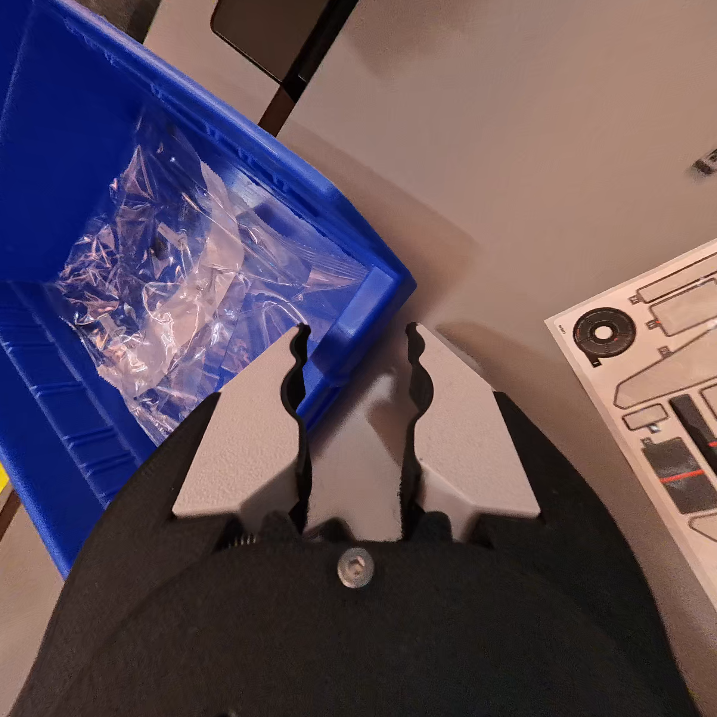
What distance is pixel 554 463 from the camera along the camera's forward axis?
7.1cm

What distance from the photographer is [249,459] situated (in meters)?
0.07

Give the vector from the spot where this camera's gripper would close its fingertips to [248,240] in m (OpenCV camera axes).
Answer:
(-0.077, -0.067, 0.058)

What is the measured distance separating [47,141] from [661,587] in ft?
1.48

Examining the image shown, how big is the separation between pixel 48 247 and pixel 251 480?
33.0 centimetres

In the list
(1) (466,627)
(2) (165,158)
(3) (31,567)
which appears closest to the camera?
(1) (466,627)

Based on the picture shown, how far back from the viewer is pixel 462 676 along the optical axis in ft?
0.13

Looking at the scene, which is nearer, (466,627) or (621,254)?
(466,627)

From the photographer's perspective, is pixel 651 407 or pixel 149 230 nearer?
pixel 651 407

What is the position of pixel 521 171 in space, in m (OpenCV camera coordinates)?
(0.084, -0.097, 0.156)

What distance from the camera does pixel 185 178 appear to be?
228 mm

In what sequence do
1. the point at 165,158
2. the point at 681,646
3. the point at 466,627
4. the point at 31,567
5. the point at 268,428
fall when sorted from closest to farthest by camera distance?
the point at 466,627 < the point at 268,428 < the point at 681,646 < the point at 165,158 < the point at 31,567

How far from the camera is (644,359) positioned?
5.47 inches

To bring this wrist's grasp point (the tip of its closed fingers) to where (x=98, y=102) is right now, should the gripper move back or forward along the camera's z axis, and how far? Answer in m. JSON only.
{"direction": "forward", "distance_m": 0.064}

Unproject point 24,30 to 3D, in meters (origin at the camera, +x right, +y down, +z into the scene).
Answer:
(-0.194, -0.190, 0.175)

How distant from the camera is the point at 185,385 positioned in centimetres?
22.6

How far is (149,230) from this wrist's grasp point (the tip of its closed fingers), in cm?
21.1

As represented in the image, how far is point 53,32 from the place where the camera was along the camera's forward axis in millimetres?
181

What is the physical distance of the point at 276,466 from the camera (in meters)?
0.07

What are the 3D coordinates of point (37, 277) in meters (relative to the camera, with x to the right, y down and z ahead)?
(-0.285, -0.072, 0.267)

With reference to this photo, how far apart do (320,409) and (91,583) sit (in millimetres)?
123

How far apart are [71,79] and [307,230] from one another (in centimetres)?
18.8

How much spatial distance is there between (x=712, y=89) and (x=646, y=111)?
2.2cm

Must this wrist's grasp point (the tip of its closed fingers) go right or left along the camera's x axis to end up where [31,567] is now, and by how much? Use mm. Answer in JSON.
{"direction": "left", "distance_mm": 338}

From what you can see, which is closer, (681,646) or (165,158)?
(681,646)

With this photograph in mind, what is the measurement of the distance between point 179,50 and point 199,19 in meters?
0.03

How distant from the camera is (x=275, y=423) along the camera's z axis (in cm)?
8.1
